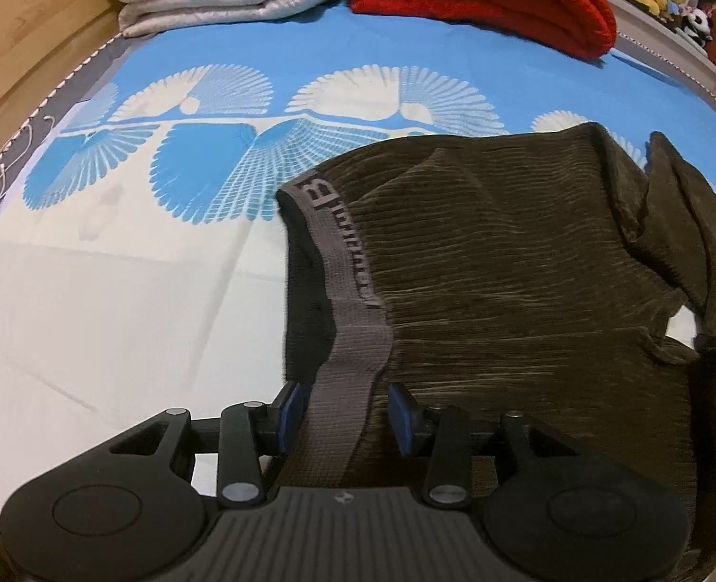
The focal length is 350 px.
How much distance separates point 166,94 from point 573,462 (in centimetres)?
57.4

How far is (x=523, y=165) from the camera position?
0.316 m

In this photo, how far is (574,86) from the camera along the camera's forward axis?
1.426 ft

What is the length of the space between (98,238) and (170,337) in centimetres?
15.5

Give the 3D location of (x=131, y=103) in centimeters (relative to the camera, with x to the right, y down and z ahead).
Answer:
(-34.0, -29.1, 39.8)

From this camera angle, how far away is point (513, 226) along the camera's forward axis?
0.275 metres

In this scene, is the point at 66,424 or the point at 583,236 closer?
the point at 66,424

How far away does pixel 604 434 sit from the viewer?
0.196m

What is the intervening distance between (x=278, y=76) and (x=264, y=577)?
503mm

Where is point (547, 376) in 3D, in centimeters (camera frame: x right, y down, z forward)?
(13.4, 5.9, 21.8)

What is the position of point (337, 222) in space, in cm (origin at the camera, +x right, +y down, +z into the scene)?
(-1.5, -5.1, 26.0)

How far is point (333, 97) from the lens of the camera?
374 millimetres

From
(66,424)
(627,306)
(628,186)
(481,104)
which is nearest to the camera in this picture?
(66,424)

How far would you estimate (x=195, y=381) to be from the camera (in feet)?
0.743

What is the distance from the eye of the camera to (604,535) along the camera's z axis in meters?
0.039

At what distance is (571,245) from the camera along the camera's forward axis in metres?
0.274

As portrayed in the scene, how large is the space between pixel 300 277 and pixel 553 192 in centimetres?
25.7

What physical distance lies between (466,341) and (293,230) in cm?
15.3

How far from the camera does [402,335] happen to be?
0.227m

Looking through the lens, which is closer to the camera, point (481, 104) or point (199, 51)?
point (481, 104)

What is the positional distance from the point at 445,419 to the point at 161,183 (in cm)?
35.2

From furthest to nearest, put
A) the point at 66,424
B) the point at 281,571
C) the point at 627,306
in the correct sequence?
the point at 627,306 > the point at 66,424 > the point at 281,571

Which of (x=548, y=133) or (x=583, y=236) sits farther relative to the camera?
(x=548, y=133)
